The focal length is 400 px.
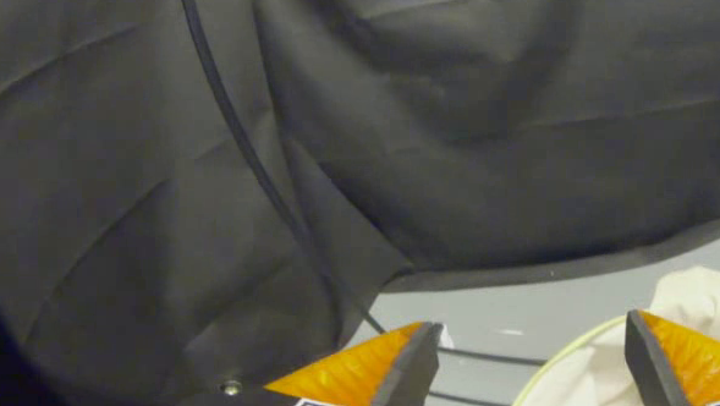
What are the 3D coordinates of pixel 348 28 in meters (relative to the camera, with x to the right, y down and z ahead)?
(-0.052, -0.437, 0.820)

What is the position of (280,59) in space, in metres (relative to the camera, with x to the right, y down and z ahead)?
(-0.228, -0.388, 0.931)

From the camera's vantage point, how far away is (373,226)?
46.35 inches

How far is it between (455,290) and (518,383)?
0.39 metres

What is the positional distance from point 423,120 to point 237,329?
0.79 meters

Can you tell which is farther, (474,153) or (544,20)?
(474,153)

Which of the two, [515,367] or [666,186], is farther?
[515,367]

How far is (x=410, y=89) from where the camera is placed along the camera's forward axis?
84.4 cm

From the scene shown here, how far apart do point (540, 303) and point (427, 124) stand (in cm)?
65.4

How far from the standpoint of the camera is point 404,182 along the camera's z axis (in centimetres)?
101.6

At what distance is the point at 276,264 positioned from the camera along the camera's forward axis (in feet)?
3.39

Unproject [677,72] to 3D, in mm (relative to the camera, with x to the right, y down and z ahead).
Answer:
(640, -298, 560)

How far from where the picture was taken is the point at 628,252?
3.027ft

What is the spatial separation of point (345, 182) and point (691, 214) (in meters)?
0.97

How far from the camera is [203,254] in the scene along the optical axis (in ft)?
2.90

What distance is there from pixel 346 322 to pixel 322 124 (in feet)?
2.29

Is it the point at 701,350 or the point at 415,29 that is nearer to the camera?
the point at 701,350

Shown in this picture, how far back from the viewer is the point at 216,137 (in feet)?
2.93

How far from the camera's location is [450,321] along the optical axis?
1.12 meters

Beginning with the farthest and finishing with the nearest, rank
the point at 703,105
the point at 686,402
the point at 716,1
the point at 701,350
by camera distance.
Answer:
the point at 703,105 > the point at 716,1 > the point at 701,350 > the point at 686,402

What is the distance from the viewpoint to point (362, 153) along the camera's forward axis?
3.277 ft

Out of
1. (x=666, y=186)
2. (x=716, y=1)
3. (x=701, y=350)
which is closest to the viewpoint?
(x=701, y=350)

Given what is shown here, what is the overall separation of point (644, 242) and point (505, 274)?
432 millimetres
